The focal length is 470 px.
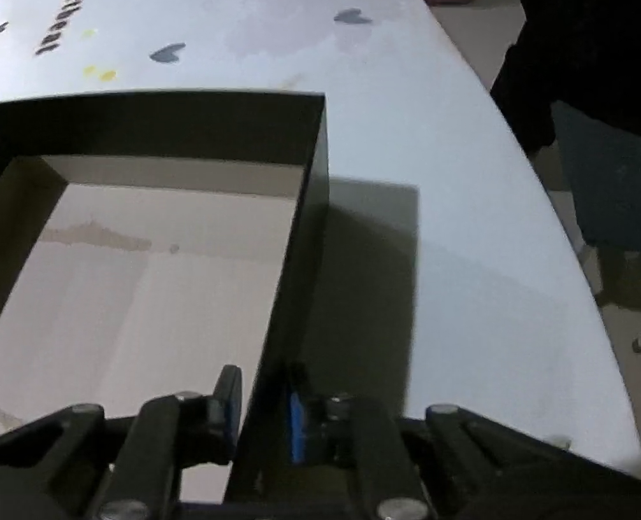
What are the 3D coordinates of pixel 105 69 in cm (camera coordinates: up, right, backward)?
(15.1, -16.6, -32.4)

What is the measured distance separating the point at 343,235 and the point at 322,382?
7.4 cm

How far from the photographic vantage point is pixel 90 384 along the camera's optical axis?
18.6 cm

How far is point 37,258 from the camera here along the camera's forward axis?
22.3cm

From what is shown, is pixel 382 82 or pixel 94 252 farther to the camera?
pixel 382 82

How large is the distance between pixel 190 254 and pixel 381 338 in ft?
0.320

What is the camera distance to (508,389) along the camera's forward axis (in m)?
0.182

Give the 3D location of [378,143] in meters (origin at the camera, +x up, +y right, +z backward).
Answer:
(0.066, 0.034, -0.262)

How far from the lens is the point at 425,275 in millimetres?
215

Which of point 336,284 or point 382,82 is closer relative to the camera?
point 336,284

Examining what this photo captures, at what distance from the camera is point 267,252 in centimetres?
22.1

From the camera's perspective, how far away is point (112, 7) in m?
0.388

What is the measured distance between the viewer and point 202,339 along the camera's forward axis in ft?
0.647

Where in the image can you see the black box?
(314, 173)

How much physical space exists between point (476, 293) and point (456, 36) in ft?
5.464

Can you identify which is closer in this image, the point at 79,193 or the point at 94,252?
the point at 94,252

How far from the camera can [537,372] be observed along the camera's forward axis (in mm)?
186

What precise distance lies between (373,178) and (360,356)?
0.099 m
